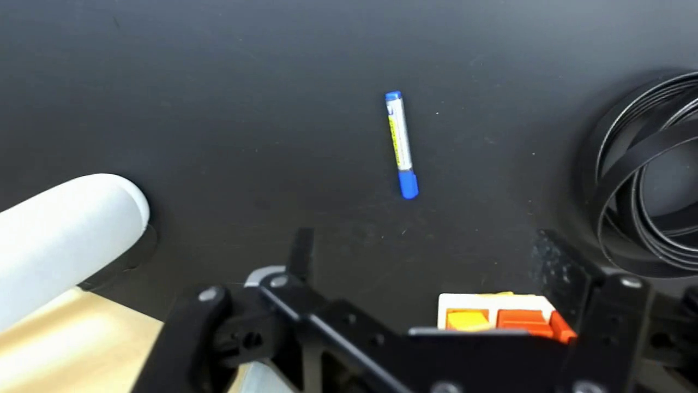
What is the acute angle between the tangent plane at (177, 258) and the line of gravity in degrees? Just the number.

90

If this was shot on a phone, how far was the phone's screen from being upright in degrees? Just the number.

65

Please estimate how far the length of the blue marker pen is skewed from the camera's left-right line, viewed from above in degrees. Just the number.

77

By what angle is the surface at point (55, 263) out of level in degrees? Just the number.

90

